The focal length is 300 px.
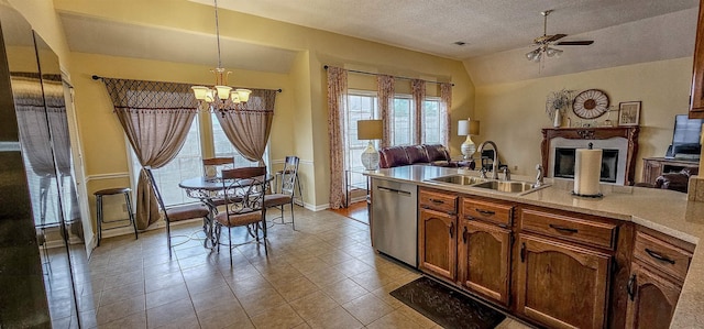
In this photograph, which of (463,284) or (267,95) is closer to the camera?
(463,284)

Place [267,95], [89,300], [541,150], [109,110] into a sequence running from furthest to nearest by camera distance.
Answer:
[541,150] > [267,95] > [109,110] > [89,300]

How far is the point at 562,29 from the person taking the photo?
5.11 m

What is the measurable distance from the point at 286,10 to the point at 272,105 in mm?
1625

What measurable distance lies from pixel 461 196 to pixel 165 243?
361cm

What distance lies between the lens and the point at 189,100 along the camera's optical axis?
14.7ft

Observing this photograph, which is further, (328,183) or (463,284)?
(328,183)

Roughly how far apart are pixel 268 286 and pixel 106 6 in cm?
365

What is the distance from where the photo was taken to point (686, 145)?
5.00 m

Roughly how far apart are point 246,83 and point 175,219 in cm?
260

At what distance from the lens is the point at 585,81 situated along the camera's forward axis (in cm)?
619

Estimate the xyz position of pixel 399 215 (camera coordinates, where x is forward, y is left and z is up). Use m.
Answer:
(2.90, -0.47, -0.50)

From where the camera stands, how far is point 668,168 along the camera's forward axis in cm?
508

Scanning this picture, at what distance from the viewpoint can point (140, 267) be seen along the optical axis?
309 centimetres

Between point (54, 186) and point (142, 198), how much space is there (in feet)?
10.3

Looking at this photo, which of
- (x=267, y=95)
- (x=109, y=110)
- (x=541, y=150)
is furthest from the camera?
(x=541, y=150)

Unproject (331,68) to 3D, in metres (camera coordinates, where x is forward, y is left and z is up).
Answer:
(5.12, 0.35, 1.65)

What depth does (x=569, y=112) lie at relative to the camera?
6.48m

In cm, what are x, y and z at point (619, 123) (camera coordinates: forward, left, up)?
(584, -528, 80)

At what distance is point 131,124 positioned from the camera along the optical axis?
410 centimetres

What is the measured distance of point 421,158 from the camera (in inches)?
244

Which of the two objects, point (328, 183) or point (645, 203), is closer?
point (645, 203)

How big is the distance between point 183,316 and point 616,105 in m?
7.84
